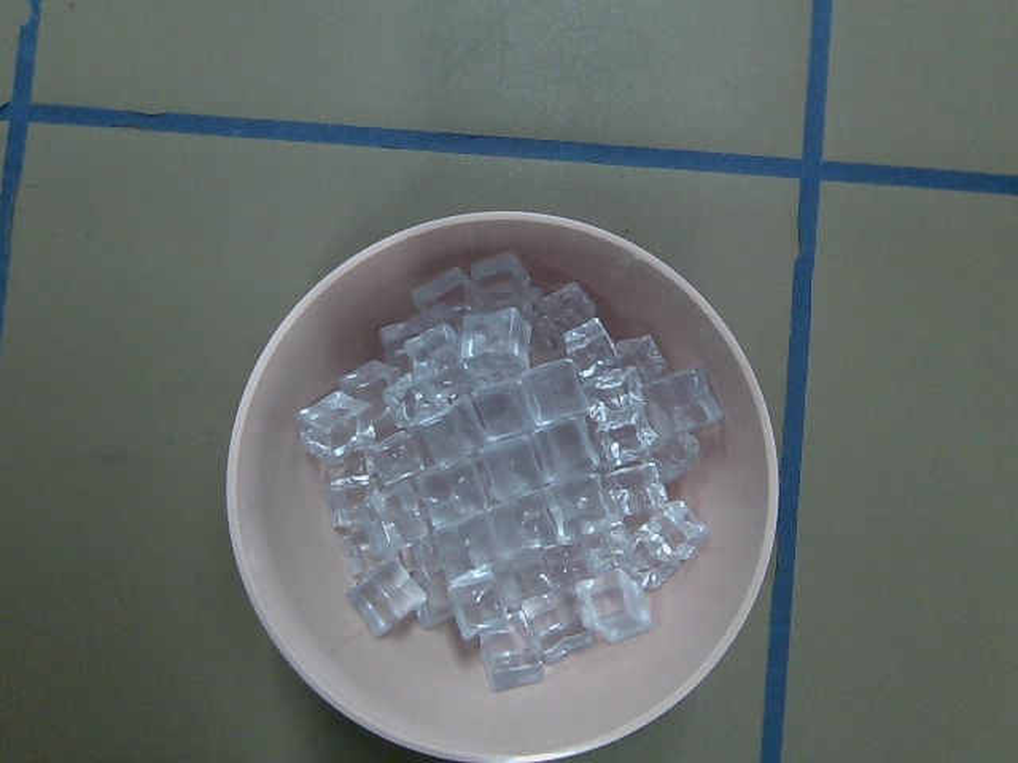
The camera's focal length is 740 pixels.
Edge to edge, the ice at (387, 595) spans 2.7 centimetres.
The distance between the lens and the ice at (387, 595) is 31.9 centimetres.
Looking through the camera, the pink bowl at (411, 684) is about 30.3 centimetres away.
